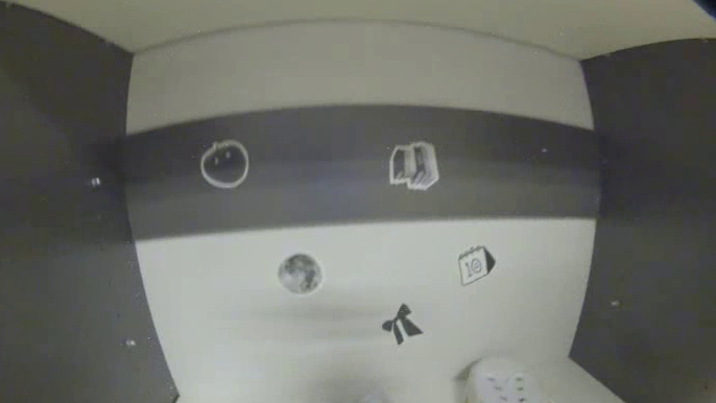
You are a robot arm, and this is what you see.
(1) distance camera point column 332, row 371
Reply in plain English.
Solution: Its depth is about 327 mm.
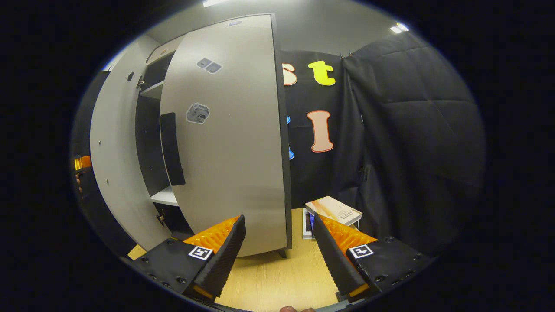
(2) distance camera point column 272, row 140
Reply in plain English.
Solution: Its depth is about 267 mm.
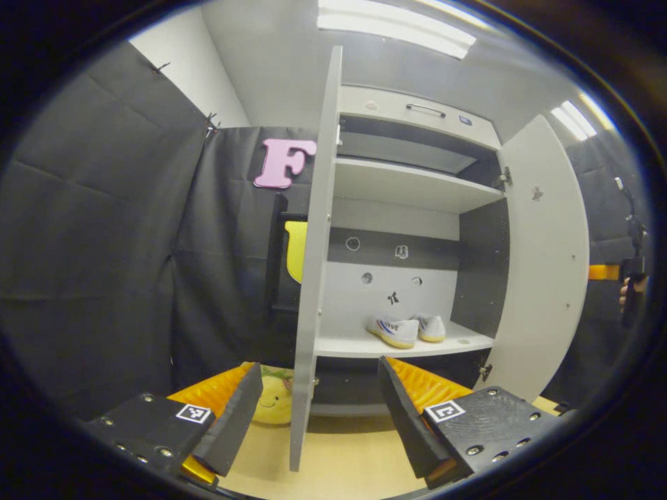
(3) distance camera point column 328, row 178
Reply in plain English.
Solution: Its depth is about 177 mm.
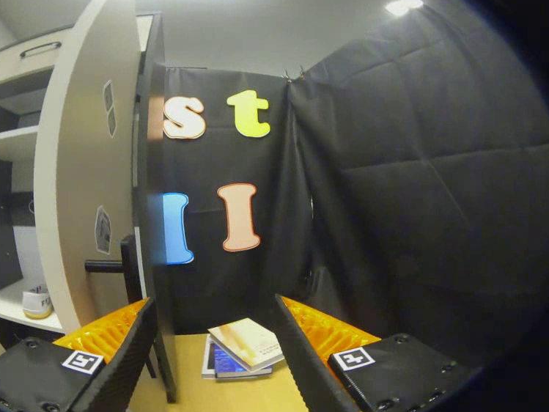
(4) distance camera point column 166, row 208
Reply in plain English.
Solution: Its depth is about 748 mm.
